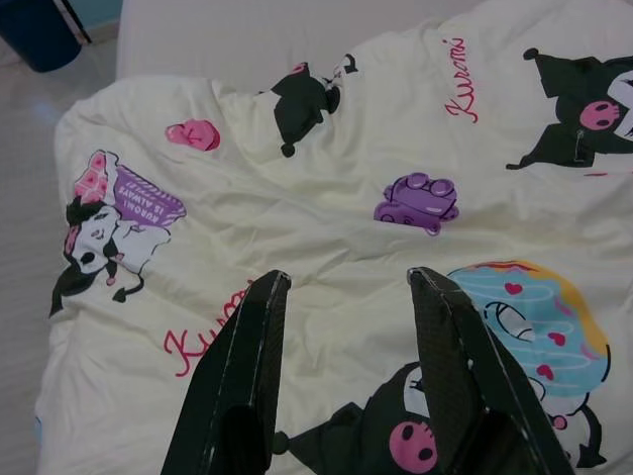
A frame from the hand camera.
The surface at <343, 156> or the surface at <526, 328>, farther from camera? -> The surface at <343, 156>
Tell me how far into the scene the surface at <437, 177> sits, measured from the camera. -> 48.8 centimetres
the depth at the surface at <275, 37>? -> 75.4 centimetres
